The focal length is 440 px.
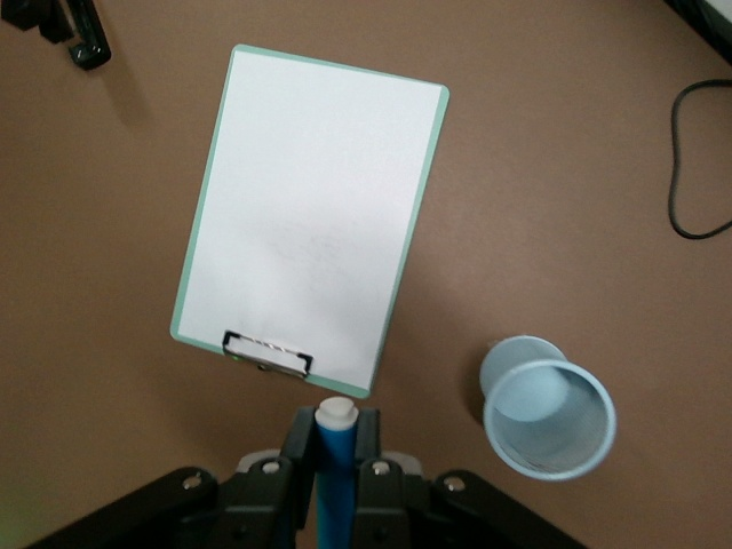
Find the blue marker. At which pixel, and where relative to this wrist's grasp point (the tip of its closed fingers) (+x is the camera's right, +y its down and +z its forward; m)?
(336, 469), offset (0.001, 0.002, -0.023)

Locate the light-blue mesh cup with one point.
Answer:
(547, 405)

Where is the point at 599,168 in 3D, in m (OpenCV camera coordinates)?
(0.206, -0.096, 0.392)

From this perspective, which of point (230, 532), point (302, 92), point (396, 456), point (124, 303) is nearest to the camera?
point (230, 532)

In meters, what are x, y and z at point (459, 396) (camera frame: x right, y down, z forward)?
(0.086, 0.114, 0.422)

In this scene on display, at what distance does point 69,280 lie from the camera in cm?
48.9

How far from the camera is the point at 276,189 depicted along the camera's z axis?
1.449 ft

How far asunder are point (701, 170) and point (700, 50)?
10.2 centimetres

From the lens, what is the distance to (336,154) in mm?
430

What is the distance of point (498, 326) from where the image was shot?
413 millimetres

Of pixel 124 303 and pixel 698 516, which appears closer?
pixel 698 516

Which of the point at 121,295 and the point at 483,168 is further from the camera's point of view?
the point at 121,295

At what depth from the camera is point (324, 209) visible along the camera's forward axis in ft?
1.424

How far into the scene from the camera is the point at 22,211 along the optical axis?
49.5cm

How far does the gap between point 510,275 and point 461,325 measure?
0.065m

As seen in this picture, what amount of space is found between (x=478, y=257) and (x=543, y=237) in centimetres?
6.1

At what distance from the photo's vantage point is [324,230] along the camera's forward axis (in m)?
0.435

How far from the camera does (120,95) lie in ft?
1.535

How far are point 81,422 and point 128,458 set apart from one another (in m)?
0.069
